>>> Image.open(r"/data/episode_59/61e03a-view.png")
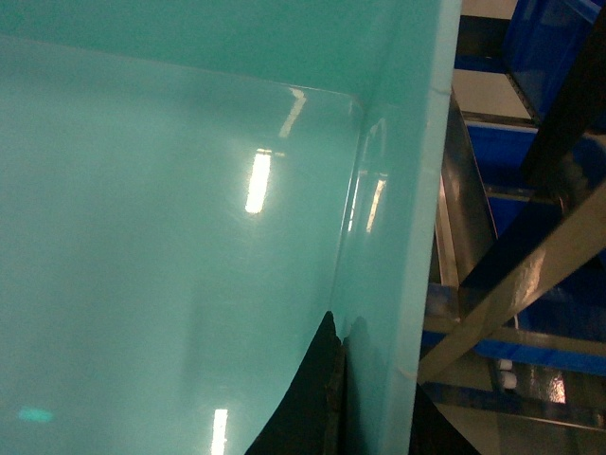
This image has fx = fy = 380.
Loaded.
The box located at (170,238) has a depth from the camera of seventeen centimetres.
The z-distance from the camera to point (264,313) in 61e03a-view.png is sixteen centimetres.
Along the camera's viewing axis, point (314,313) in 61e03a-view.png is sixteen centimetres out.
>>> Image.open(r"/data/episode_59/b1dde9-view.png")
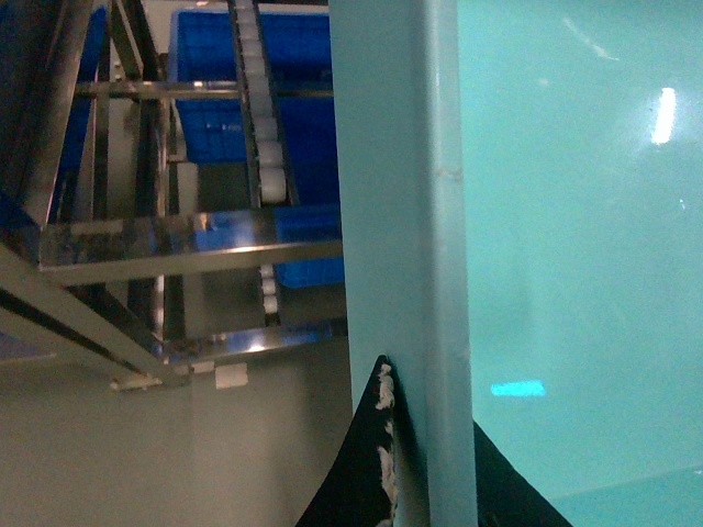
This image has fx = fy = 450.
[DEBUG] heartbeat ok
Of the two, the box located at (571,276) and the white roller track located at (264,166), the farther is the white roller track.
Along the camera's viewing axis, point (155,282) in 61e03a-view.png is seventeen centimetres out.
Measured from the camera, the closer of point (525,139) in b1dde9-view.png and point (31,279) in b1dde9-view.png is point (525,139) in b1dde9-view.png.
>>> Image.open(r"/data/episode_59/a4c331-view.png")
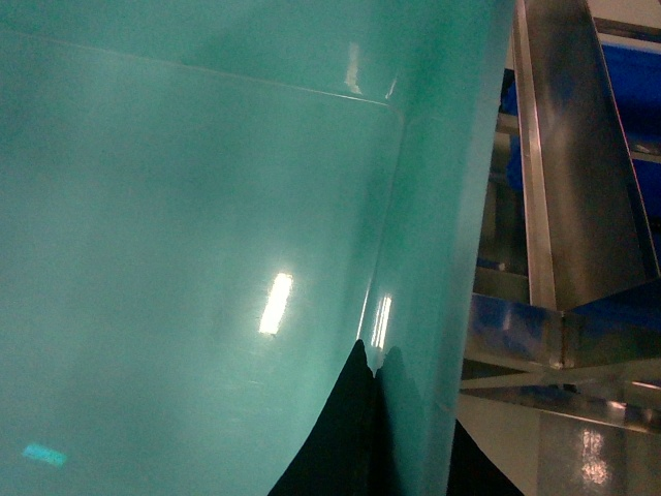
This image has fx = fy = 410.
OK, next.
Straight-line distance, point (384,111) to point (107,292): fourteen centimetres.
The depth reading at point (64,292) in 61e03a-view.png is sixteen centimetres.
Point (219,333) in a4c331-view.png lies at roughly sixteen centimetres from the camera.
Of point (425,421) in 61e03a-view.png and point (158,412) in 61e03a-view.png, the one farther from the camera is point (158,412) in 61e03a-view.png.
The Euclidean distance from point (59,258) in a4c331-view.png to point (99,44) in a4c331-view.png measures ten centimetres.
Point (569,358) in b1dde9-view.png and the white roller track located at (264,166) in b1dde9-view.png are thirty centimetres apart.
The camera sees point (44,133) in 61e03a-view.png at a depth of eighteen centimetres.
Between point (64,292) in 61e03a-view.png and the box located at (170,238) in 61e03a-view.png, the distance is five centimetres.
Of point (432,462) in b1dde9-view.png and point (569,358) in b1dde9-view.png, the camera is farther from point (569,358) in b1dde9-view.png.
